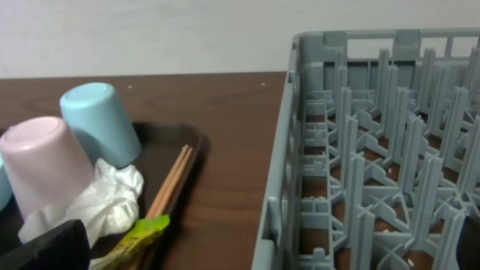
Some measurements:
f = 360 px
The off-center distance of the light-blue cup located at <95, 115> from the gripper centerline is 18.8 centimeters to the left.
The approach-axis offset between the TCP and the pale pink cup located at <47, 162> is 19.1 centimeters.
For the fingertips to be even with the light-blue cup located at <95, 115>, the arm must advance 26.4 centimeters.
